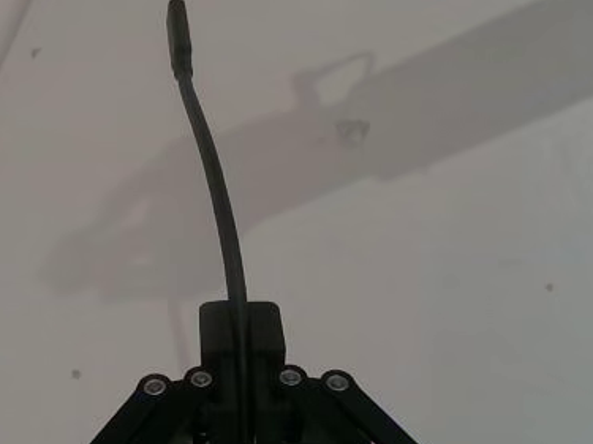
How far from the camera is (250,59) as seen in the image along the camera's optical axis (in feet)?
1.277

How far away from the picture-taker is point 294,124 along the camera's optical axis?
0.346 metres

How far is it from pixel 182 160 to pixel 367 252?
0.419ft

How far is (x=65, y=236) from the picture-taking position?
0.347 meters

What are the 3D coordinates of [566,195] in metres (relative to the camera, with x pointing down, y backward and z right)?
(-0.011, -0.283, 0.115)

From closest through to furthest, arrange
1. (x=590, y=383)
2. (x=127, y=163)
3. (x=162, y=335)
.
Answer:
(x=590, y=383), (x=162, y=335), (x=127, y=163)

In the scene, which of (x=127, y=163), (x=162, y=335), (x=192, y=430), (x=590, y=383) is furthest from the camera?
(x=127, y=163)

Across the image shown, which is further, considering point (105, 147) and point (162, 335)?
point (105, 147)

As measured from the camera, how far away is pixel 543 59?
335mm

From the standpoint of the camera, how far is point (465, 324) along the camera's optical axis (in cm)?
25.6

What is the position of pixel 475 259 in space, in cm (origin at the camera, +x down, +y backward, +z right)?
(1.6, -27.2, 7.4)

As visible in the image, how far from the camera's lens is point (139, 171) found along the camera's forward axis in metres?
0.359

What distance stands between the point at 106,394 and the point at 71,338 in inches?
1.60

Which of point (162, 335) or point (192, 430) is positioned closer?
point (192, 430)

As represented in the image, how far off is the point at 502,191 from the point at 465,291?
0.054 metres

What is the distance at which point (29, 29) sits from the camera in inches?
20.00

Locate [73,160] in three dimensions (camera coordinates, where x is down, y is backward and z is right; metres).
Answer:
(-0.040, -0.387, -0.143)

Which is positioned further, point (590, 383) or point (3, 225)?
point (3, 225)

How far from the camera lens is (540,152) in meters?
0.299

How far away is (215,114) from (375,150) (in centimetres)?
10.1

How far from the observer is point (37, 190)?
0.380m

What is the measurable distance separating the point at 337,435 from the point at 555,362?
0.130 metres

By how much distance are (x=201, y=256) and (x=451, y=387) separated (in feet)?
0.436
